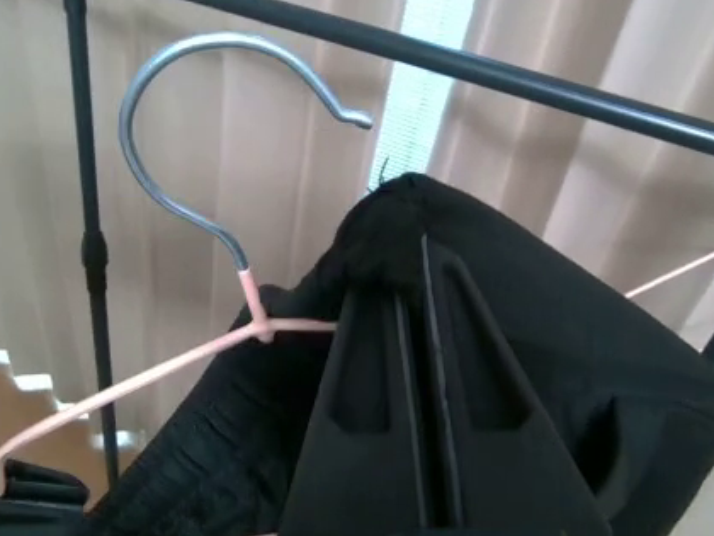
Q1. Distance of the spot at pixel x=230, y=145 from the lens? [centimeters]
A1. 85 centimeters from the camera.

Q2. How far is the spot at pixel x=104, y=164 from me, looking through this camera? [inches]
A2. The camera is 39 inches from the spot at pixel x=104, y=164.

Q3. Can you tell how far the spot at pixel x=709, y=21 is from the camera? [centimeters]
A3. Approximately 56 centimeters.

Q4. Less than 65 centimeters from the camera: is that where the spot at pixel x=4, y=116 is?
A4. No

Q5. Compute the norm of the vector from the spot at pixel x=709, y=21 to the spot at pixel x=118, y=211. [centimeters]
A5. Looks like 96 centimeters.

